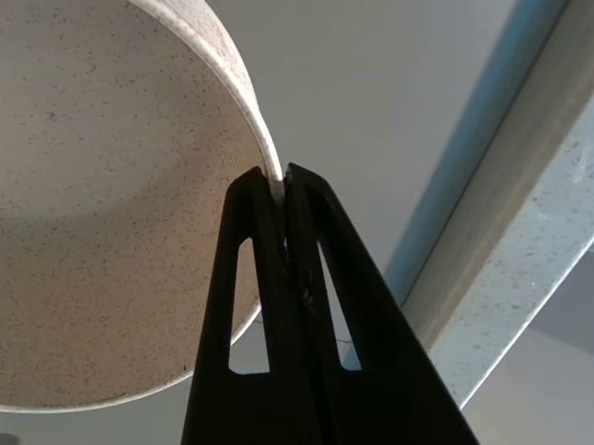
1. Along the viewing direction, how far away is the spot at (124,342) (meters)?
0.172 meters
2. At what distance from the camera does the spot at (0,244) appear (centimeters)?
17.8 centimeters
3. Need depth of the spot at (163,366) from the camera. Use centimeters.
16.5 centimeters
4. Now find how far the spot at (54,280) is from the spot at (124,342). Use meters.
0.032 meters
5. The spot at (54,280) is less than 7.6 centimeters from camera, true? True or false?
False
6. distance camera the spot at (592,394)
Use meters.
0.813 meters
